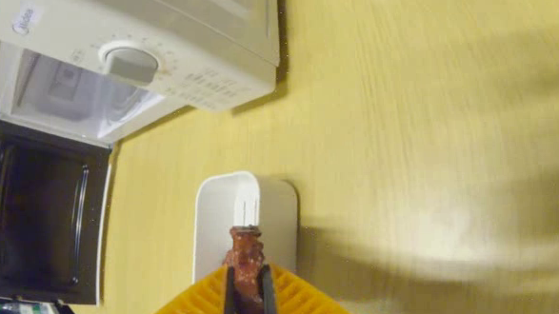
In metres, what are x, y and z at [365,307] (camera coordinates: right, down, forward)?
(0.064, 0.119, 0.184)

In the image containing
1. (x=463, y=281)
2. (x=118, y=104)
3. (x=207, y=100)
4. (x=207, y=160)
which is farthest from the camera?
(x=118, y=104)

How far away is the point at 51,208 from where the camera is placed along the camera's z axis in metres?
0.439

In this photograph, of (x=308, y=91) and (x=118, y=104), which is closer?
(x=308, y=91)

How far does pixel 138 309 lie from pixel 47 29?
44.0 cm

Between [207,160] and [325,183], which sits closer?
[325,183]

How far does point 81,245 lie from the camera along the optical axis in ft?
1.535

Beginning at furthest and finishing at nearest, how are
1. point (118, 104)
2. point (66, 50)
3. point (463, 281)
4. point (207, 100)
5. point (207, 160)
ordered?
point (118, 104), point (207, 160), point (207, 100), point (66, 50), point (463, 281)

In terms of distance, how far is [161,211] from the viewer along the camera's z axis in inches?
14.85

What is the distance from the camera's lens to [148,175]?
42.4cm

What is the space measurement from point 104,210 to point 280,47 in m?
0.477

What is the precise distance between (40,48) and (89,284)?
525 millimetres

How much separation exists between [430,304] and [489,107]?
0.146 meters

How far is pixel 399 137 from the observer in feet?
0.666

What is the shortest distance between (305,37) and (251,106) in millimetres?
96

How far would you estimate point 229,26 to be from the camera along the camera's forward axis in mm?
227

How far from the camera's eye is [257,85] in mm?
249

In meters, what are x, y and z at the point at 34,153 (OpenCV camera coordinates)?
(-0.432, -0.003, 0.414)

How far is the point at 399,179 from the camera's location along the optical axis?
0.197 m

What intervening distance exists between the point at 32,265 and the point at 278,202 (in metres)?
0.521

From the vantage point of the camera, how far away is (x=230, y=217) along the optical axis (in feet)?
0.849

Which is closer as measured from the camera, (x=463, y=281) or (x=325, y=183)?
(x=463, y=281)

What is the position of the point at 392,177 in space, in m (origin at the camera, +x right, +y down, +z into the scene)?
(0.079, 0.016, 0.200)
